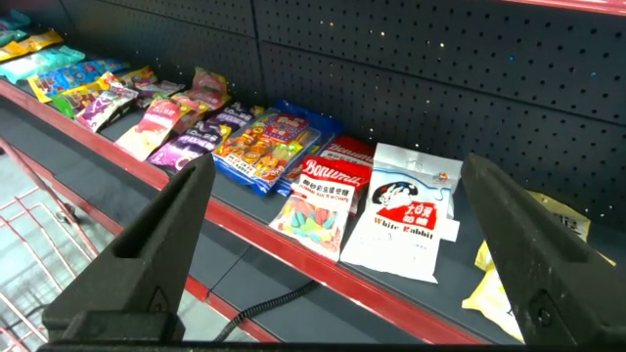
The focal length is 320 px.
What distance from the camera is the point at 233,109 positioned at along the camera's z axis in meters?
0.774

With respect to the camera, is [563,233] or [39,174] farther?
[39,174]

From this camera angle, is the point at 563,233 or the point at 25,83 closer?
the point at 563,233

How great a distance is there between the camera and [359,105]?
2.148 feet

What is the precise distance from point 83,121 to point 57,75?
240 mm

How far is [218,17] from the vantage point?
2.313 feet

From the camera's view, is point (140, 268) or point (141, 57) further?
point (141, 57)

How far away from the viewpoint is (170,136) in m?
0.707

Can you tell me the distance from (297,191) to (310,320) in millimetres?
447

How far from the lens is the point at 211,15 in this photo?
0.714 metres

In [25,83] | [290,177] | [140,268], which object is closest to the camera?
[140,268]

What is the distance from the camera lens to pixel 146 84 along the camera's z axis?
2.948 ft

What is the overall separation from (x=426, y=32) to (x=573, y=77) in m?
0.208

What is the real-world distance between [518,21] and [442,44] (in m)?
0.102

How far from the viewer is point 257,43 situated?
69.3cm

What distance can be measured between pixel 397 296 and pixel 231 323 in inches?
21.38

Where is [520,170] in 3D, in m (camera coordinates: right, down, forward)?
(0.359, -0.013, 0.559)

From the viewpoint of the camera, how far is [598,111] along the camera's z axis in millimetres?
449

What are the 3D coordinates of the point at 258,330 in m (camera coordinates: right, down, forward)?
(-0.139, 0.392, 0.827)

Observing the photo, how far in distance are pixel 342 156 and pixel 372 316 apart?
450 millimetres

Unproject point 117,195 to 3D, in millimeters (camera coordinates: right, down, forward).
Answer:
(-701, 61, 1156)

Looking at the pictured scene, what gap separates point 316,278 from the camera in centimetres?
51.0

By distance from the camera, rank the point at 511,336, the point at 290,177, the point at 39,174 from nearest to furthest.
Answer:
the point at 511,336, the point at 290,177, the point at 39,174
